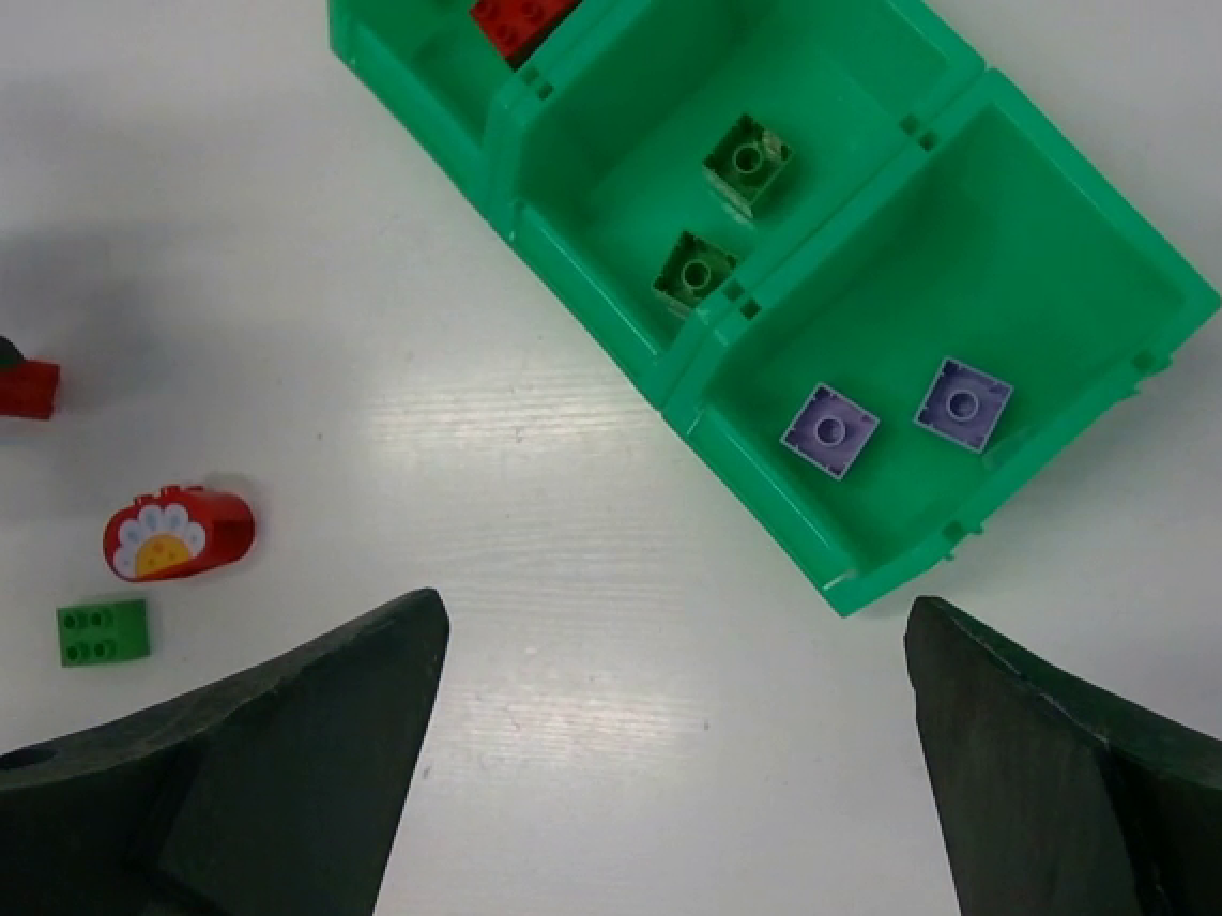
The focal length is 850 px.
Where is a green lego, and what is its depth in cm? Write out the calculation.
Pixel: (101, 632)
Endpoints: (100, 603), (106, 663)
Size in the image = sqrt((106 - 100)^2 + (663 - 603)^2) = 60 px
True size ≈ 3.1 cm
Distance = focal length * true size / size in the image = 850 * 3.1 / 60 = 43.9 cm
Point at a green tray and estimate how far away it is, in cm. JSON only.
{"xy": [938, 225], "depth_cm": 36.9}
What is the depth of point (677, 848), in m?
0.403
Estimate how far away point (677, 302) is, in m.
0.380
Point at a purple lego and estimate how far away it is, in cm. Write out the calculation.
Pixel: (829, 433)
Endpoints: (799, 411), (860, 451)
Size in the image = sqrt((860 - 799)^2 + (451 - 411)^2) = 73 px
True size ≈ 3.2 cm
Distance = focal length * true size / size in the image = 850 * 3.2 / 73 = 37.3 cm
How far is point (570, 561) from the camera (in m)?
0.410
